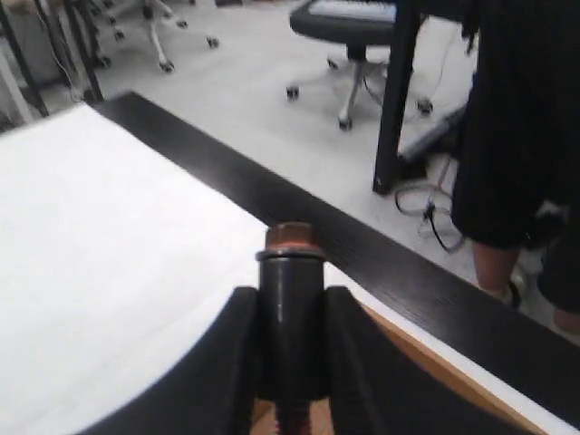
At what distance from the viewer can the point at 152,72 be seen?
94.36 inches

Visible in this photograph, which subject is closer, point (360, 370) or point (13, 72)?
point (360, 370)

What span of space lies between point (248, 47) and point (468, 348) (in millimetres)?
2504

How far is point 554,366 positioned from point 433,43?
2.518m

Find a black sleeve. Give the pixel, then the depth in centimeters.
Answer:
[291, 317], 10.8 centimeters

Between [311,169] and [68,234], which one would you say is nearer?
[68,234]

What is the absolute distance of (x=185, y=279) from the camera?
1.336 ft

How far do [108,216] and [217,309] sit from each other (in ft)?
0.589

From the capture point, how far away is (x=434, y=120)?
195.4cm

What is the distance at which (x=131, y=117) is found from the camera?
0.636m

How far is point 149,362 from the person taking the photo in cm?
34.7

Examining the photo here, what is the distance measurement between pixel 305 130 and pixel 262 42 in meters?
1.004

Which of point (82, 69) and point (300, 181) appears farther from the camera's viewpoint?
point (82, 69)

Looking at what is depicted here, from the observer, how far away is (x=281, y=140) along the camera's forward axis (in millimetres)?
1875

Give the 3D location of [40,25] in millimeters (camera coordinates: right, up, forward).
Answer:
(-1131, 773, 2022)

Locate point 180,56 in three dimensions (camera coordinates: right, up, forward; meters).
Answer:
(-0.623, 0.796, 2.534)

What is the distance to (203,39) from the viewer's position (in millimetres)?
2709

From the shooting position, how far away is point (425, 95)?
2108mm
